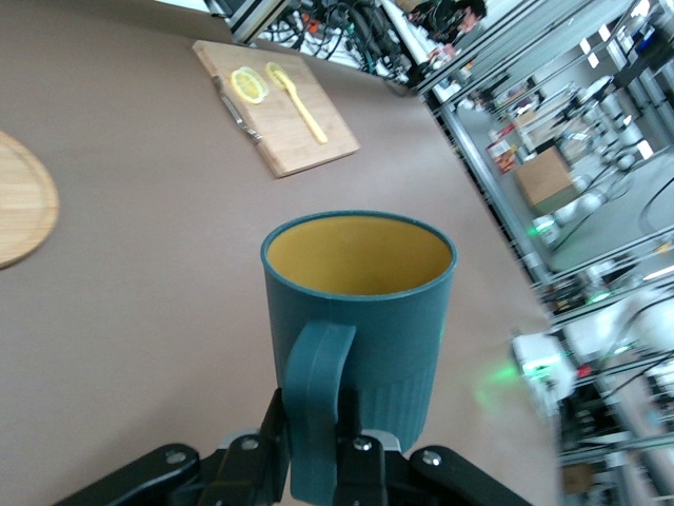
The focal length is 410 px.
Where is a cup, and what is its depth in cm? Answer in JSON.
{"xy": [359, 279], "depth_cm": 19.8}
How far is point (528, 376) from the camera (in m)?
1.122
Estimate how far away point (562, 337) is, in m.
1.107
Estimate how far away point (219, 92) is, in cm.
61.2
